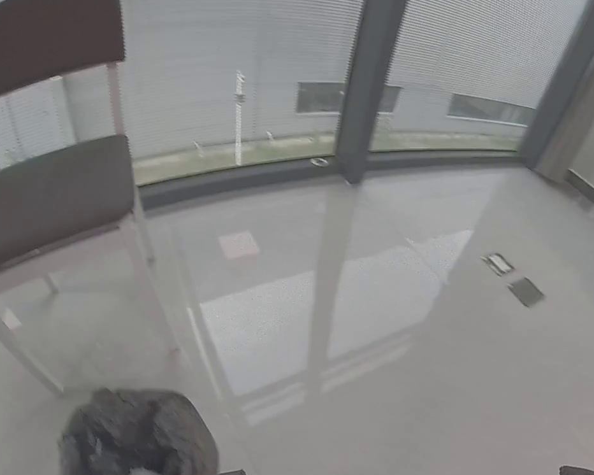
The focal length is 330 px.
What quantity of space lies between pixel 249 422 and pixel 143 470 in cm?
28.1

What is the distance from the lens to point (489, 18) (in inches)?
52.65

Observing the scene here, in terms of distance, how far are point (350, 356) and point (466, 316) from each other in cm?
43.7

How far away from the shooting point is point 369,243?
121.1cm

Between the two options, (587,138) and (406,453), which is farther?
(587,138)

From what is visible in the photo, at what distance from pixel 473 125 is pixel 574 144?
0.782 m

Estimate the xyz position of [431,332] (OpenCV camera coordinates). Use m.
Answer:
(0.399, 0.281, 0.906)

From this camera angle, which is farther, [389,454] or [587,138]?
[587,138]

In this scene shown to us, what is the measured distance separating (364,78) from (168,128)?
74.9cm

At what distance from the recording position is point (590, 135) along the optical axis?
1.751 metres

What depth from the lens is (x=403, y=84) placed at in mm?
1452

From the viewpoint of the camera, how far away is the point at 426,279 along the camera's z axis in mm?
1083

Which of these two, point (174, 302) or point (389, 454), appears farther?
point (174, 302)

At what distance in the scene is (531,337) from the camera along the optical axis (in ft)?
2.928

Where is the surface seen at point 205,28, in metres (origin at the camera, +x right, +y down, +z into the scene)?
(-0.334, -0.696, 1.079)

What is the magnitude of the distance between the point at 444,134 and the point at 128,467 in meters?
1.954

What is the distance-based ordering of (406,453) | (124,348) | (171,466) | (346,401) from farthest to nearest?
(124,348)
(346,401)
(406,453)
(171,466)

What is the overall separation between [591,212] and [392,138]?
152.0 centimetres

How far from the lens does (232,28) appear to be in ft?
3.634

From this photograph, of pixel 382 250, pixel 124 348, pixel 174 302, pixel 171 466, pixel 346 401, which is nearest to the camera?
pixel 171 466

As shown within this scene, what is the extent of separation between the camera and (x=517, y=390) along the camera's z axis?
0.740 meters

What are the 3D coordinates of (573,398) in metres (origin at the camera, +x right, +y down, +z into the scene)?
(0.848, 0.483, 0.700)

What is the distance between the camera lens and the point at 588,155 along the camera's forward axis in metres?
1.795
